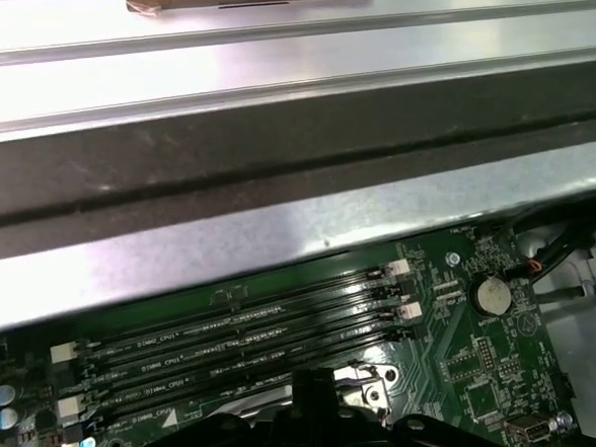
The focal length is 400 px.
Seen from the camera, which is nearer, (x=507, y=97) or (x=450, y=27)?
(x=507, y=97)

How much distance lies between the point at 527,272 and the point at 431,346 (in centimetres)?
6.7

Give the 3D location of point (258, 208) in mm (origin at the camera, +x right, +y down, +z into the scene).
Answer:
(-4, -2, 45)

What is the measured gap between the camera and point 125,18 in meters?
0.230

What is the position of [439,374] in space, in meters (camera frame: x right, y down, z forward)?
(0.072, 0.077, 0.203)

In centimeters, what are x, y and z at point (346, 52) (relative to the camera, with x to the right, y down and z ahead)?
(3.1, -11.0, 25.9)

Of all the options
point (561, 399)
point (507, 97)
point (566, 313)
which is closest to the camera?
point (507, 97)

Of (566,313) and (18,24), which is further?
(566,313)

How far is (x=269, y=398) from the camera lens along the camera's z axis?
181mm

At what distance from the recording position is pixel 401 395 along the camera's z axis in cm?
19.6

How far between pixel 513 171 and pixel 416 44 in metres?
0.250

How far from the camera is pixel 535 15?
29.4cm

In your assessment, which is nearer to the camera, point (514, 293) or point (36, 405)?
point (36, 405)

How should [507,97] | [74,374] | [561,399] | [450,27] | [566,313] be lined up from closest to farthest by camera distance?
[507,97] → [74,374] → [561,399] → [566,313] → [450,27]

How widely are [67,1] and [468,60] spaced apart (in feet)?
0.833

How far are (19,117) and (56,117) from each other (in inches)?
0.69

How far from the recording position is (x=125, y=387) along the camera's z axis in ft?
0.556

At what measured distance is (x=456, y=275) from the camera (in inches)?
8.56

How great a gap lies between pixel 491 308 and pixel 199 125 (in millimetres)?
208

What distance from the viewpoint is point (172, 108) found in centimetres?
22.9

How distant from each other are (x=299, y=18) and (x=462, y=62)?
0.375 ft

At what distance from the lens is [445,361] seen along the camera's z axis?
8.09 inches

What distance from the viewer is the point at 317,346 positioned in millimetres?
191
